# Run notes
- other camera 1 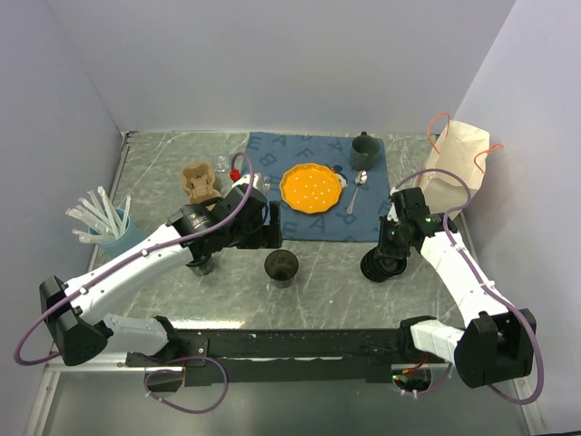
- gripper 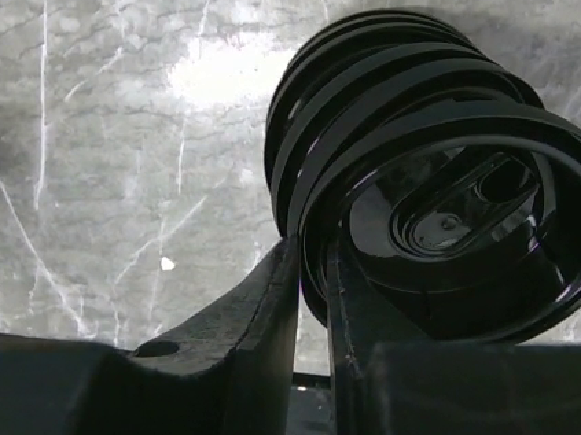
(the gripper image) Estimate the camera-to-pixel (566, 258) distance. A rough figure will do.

15 centimeters.

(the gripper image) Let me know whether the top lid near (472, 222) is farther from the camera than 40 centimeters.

No.

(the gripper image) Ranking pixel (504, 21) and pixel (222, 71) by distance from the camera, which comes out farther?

Pixel (222, 71).

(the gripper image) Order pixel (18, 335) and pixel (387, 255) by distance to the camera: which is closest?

Pixel (387, 255).

